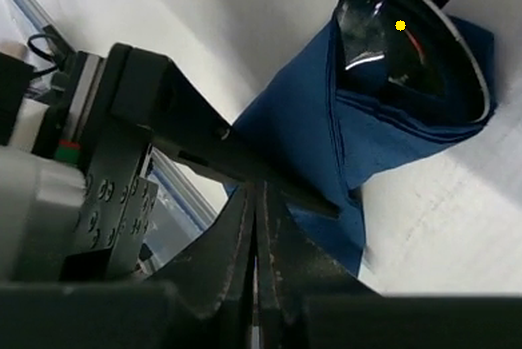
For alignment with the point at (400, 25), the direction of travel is right.
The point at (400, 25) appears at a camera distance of 12.7 cm.
